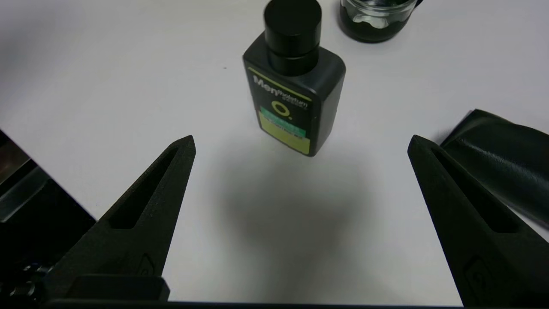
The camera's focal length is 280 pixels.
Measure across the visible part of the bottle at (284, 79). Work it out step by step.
Physical size ≈ 7.0 cm
Opposite edges: (250, 88), (344, 65)
Apparent size = √((344 - 250)² + (88 - 65)²) = 97 px
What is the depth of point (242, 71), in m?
0.316
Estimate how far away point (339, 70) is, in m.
0.180
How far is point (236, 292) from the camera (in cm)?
21.9
